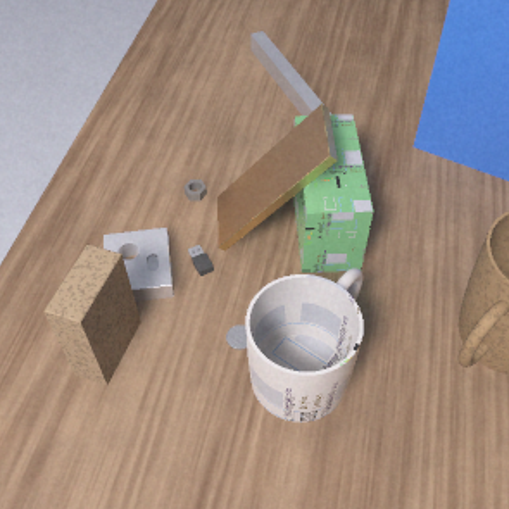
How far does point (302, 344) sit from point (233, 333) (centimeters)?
5.8 cm
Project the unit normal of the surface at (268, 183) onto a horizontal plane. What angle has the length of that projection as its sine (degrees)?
50 deg
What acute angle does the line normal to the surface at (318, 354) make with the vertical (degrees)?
0 deg
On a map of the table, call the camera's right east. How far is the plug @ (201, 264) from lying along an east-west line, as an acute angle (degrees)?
63 deg
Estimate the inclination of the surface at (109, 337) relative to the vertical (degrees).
0 deg
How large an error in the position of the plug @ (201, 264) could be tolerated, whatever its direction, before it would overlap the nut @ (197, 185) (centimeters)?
6.0 cm
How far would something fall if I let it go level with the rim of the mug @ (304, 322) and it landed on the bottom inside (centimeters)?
7.9 cm
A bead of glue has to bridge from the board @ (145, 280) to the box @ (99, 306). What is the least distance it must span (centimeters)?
0.9 cm
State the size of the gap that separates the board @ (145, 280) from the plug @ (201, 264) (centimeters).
1.6 cm
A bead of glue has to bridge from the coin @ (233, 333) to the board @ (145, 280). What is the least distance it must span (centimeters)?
6.0 cm
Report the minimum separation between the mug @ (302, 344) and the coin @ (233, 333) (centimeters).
0.9 cm
